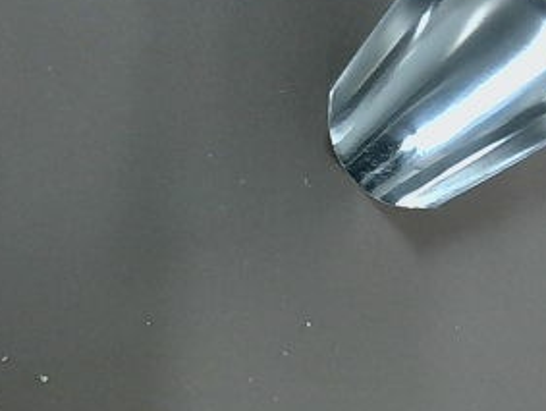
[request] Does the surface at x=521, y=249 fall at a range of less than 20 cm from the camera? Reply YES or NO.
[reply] NO
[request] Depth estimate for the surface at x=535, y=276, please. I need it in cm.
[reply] around 39 cm
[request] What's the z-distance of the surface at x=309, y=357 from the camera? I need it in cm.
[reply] around 39 cm
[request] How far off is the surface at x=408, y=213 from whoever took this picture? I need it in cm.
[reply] around 40 cm
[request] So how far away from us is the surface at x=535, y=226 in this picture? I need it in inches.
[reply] around 16 in
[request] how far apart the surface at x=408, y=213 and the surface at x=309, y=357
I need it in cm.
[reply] around 8 cm
